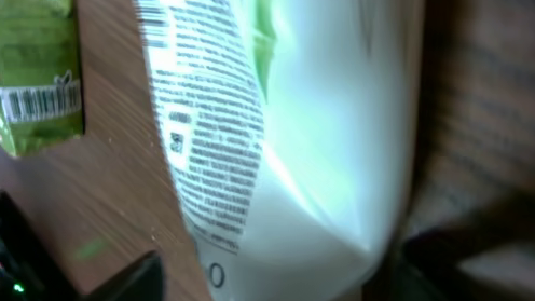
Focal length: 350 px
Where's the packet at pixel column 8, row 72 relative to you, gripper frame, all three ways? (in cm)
left 12.7cm, up 3.3cm, forward 8.9cm

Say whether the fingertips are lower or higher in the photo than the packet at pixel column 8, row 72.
lower

